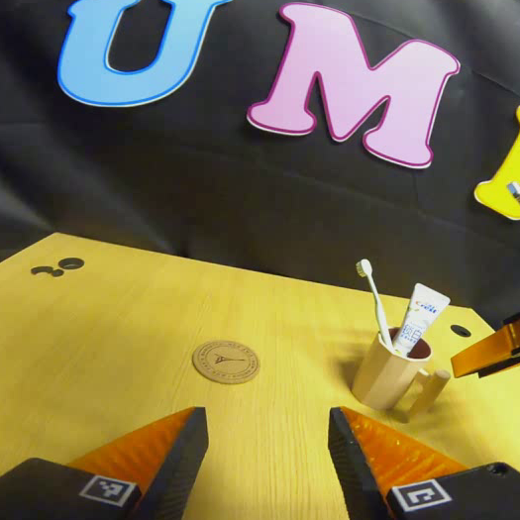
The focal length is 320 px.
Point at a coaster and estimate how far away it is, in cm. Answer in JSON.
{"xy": [226, 361], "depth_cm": 39.8}
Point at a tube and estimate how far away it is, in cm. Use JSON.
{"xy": [419, 317], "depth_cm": 37.6}
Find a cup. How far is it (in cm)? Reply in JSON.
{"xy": [385, 372], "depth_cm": 34.8}
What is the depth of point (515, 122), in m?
0.458
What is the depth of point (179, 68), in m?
0.423
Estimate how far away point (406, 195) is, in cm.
57.1
